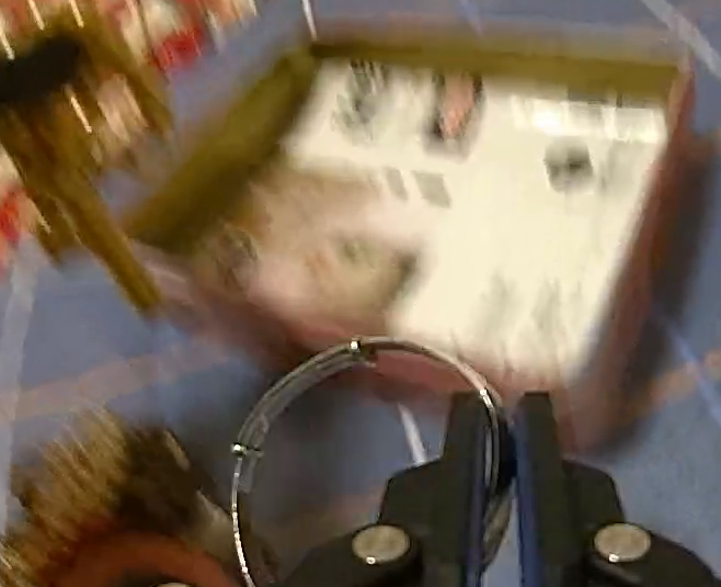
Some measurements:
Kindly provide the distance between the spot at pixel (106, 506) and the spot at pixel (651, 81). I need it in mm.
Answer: 253
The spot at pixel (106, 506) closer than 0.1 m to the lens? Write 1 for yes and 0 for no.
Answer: 0
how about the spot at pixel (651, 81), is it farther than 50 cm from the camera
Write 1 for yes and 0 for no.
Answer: 0
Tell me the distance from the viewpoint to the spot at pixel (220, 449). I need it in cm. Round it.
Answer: 24
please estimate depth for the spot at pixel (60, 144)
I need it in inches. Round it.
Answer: 6
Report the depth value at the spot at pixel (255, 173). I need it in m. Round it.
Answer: 0.33
